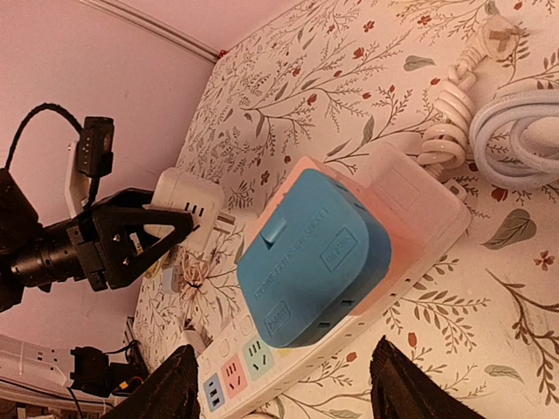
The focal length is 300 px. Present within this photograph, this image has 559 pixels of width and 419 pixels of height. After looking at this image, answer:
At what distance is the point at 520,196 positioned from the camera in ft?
0.437

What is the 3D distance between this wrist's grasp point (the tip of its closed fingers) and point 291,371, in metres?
0.119

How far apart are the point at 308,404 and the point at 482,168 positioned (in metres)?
0.209

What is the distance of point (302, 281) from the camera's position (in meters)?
0.105

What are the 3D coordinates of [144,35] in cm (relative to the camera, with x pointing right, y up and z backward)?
(-35.2, 44.5, -62.3)

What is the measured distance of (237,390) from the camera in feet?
0.742

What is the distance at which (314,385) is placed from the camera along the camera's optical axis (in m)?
0.205

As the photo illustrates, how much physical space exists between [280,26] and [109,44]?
0.448 meters

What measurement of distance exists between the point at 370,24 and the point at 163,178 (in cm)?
26.6

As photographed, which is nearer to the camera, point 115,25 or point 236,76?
point 236,76

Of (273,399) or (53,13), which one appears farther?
(53,13)

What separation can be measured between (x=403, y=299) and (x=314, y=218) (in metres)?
0.109

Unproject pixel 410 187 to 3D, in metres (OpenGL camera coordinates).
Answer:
(0.076, 0.012, -0.163)

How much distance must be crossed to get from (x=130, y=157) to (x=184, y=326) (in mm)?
452

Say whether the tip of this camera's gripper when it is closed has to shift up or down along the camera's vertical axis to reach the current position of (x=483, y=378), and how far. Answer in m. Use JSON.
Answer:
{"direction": "down", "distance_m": 0.041}

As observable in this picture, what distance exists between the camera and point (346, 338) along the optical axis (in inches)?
7.21

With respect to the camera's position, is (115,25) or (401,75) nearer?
(401,75)

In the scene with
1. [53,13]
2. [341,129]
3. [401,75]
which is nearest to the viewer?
[401,75]

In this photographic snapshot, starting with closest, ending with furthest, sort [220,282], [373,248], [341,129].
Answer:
[373,248], [341,129], [220,282]

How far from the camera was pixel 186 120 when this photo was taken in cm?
72.7

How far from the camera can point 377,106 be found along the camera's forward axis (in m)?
0.239

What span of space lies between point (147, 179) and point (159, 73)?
27.4cm

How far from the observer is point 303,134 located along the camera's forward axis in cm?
31.0

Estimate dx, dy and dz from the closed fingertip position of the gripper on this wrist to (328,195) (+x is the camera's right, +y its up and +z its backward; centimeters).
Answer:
(1.6, 5.7, -1.4)

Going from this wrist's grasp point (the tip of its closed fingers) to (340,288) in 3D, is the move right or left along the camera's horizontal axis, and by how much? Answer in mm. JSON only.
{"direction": "right", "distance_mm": 18}

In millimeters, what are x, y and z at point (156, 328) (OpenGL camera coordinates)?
(-229, -222, -486)

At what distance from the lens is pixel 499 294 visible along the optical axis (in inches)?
5.09
